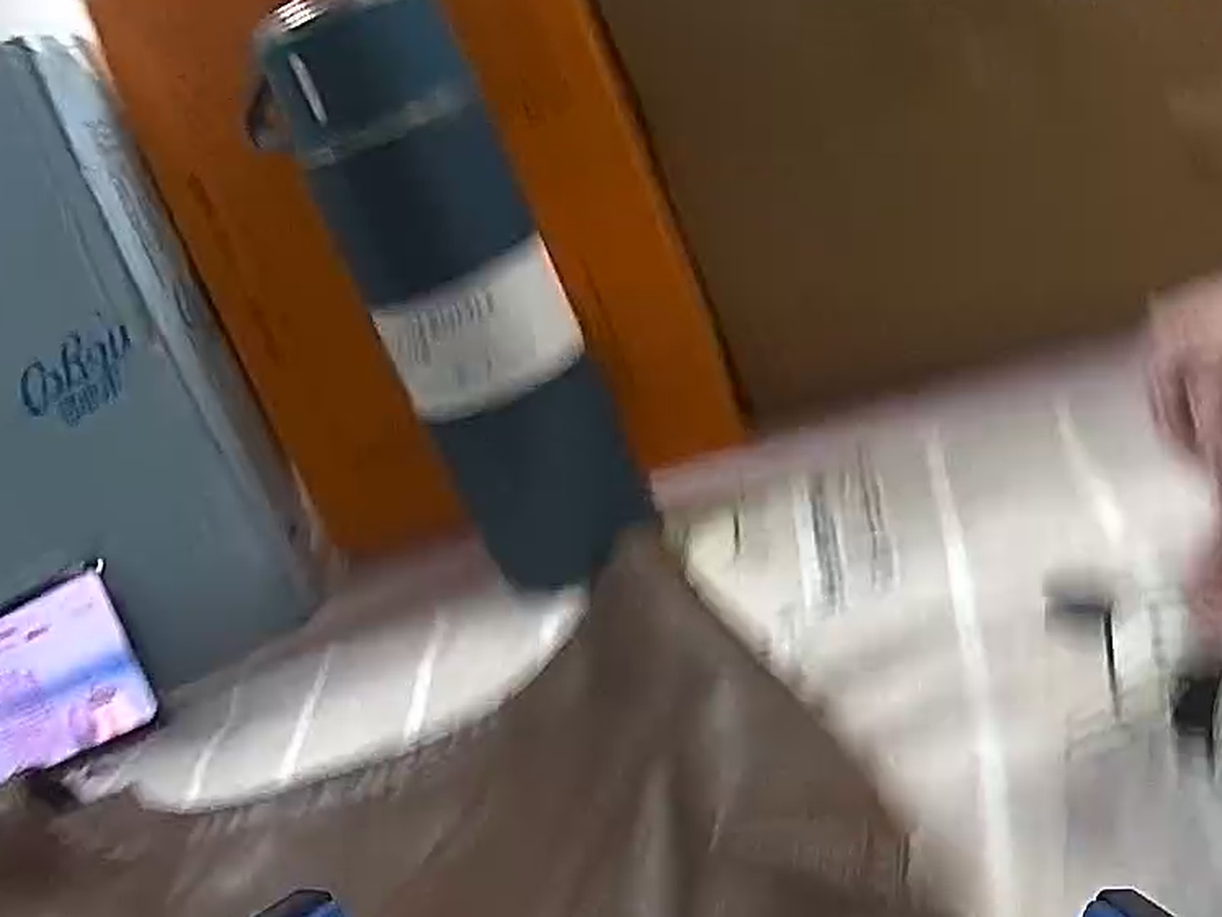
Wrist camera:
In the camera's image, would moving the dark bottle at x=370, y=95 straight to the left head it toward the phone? Yes
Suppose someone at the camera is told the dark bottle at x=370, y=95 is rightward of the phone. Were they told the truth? Yes
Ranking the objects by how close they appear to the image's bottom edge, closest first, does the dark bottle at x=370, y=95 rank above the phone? No
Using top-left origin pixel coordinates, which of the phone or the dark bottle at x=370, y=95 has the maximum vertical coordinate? The phone
